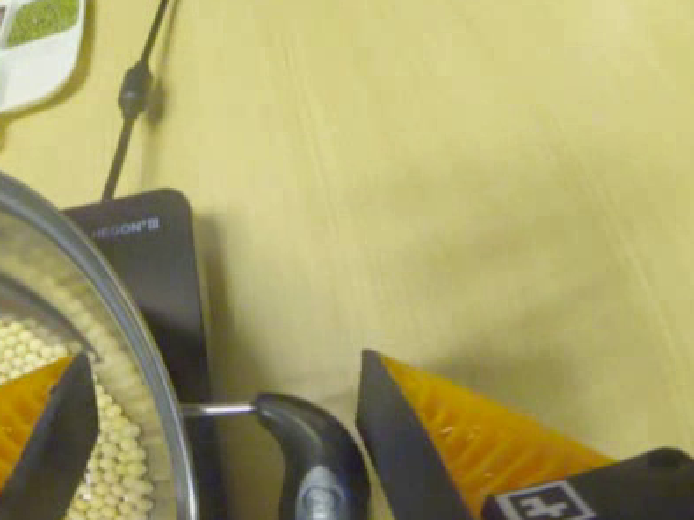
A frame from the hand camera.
<question>How far off is the spot at 174,153 from whoever took this picture (centimeters)?</question>
<answer>33.3</answer>
<question>How far off is the spot at 227,252 from whoever took this picture (centimeters)?</question>
<answer>30.4</answer>
<question>How far off is the spot at 378,290 from whoever took this picture (centimeters)?</question>
<answer>28.9</answer>
